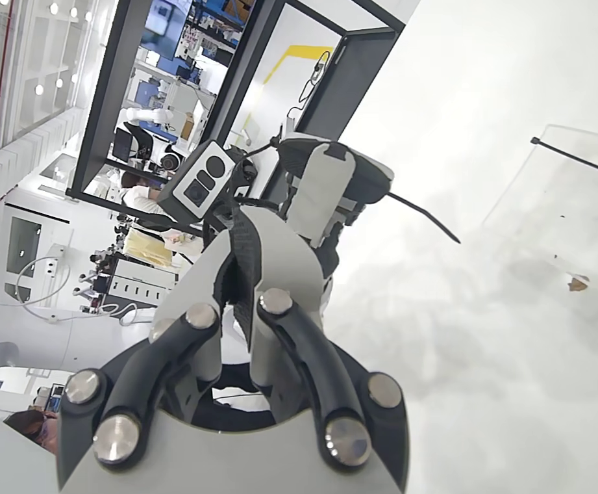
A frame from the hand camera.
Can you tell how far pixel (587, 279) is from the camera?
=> Pixel (587, 279) sits about 247 mm away.
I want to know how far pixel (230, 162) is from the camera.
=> Around 247 mm.
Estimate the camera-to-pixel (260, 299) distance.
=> Somewhere near 85 mm.
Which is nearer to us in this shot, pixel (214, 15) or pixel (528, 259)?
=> Pixel (528, 259), it seems.
